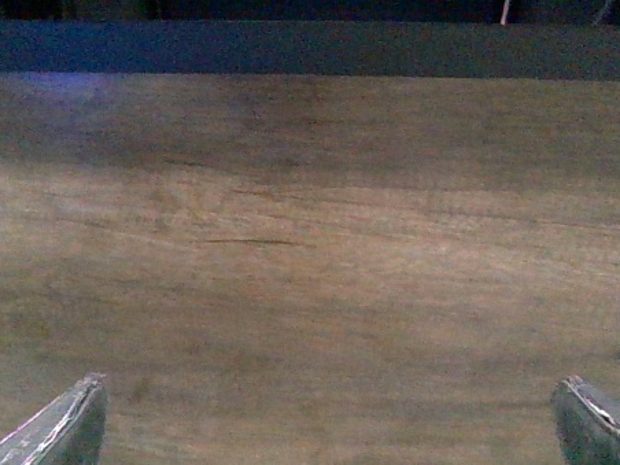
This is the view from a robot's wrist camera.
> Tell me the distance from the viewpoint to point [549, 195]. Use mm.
382 millimeters
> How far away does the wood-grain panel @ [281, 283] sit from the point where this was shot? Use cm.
41 centimeters
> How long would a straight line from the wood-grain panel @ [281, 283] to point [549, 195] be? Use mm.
197 millimeters
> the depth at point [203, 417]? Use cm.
48 centimeters
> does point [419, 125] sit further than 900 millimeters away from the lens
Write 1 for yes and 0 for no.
0
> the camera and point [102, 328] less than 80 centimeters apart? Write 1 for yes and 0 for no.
1
